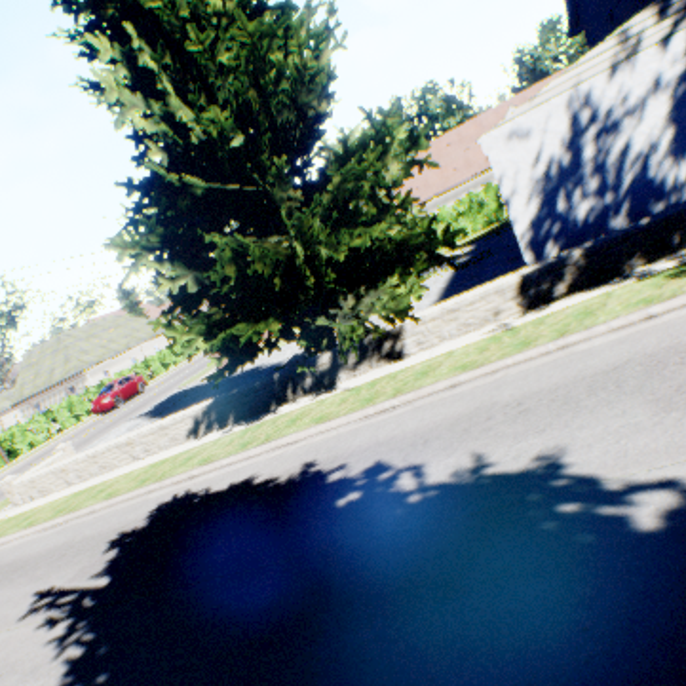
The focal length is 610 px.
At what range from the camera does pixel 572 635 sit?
3500 mm

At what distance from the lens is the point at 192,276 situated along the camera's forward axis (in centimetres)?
1324

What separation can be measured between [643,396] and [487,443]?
1584 millimetres

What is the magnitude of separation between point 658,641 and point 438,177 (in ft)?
182

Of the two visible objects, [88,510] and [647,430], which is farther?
[88,510]

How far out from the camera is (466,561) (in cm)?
470

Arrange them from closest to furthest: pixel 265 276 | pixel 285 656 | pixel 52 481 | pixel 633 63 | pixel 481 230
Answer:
pixel 285 656
pixel 265 276
pixel 633 63
pixel 52 481
pixel 481 230

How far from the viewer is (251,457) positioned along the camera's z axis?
35.8 ft

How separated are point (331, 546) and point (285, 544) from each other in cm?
74

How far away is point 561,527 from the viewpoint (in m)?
4.66

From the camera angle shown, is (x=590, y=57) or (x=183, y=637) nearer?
(x=183, y=637)

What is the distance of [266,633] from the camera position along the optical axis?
4796 millimetres

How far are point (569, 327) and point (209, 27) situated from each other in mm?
8397

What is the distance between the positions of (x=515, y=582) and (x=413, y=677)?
41.1 inches

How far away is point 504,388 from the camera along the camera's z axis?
859cm

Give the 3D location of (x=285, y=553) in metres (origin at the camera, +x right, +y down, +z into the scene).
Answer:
(-0.61, 2.27, 6.20)

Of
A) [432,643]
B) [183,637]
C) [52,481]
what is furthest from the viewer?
[52,481]

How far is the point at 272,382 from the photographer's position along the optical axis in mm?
13764

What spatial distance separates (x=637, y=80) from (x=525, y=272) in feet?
17.1

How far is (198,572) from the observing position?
6667 millimetres

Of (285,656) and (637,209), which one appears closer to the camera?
(285,656)

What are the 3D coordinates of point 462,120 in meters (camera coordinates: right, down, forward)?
(11.32, -21.00, 65.63)

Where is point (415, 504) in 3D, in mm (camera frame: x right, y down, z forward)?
(726, 1676, 6114)
